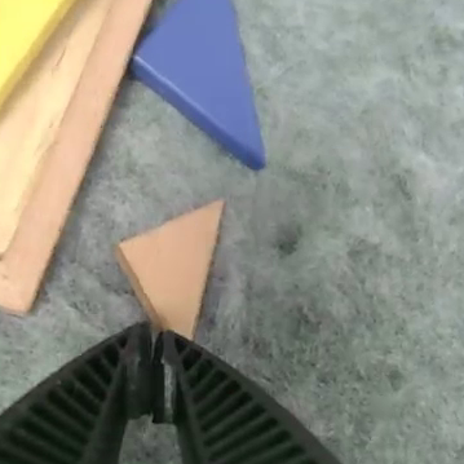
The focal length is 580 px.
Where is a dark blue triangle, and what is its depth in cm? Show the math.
Position in the image: (206, 65)
Endpoints: (140, 80), (245, 59)
Size in pixels = √((245 - 140)² + (80 - 59)²) = 107 px
Actual size ≈ 3.2 cm
Distance = focal length · actual size / size in pixels = 580 · 3.2 / 107 = 17.3 cm
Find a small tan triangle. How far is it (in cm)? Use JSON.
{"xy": [176, 265], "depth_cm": 15.6}
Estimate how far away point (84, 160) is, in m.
0.152
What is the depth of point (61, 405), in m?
0.103
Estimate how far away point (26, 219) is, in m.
0.144
